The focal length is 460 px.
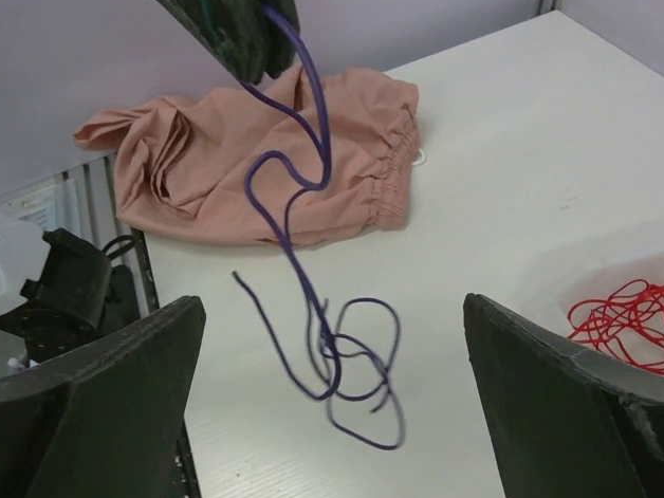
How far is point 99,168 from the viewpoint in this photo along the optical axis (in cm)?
63.7

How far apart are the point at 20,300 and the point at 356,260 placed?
301mm

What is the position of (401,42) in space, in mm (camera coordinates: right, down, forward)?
(108, -319, 706)

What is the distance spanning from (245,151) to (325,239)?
14.3cm

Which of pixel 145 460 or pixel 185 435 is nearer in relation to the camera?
pixel 145 460

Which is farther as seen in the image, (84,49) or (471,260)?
(84,49)

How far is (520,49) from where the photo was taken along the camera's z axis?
2.215 feet

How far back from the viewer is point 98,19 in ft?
1.722

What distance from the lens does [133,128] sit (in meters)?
0.588

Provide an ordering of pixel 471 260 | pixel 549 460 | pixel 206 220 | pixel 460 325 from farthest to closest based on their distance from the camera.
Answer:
1. pixel 206 220
2. pixel 471 260
3. pixel 460 325
4. pixel 549 460

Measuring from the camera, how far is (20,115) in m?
0.567

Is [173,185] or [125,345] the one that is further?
[173,185]

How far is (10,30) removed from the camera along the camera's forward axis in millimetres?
500

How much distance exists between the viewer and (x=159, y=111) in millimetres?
594

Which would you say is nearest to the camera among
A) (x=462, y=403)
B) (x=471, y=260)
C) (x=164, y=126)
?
(x=462, y=403)

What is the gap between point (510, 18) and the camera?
29.64 inches

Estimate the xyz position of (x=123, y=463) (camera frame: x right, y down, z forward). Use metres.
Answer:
(-0.044, 0.045, 0.095)

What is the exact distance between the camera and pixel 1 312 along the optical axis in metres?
0.329

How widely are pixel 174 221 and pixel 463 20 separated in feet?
1.787

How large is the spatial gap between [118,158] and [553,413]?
59.6 centimetres

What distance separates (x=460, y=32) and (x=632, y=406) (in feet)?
2.567

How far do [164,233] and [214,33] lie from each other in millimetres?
460

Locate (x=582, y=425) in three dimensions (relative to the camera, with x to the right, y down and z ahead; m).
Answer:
(0.043, 0.030, 0.078)
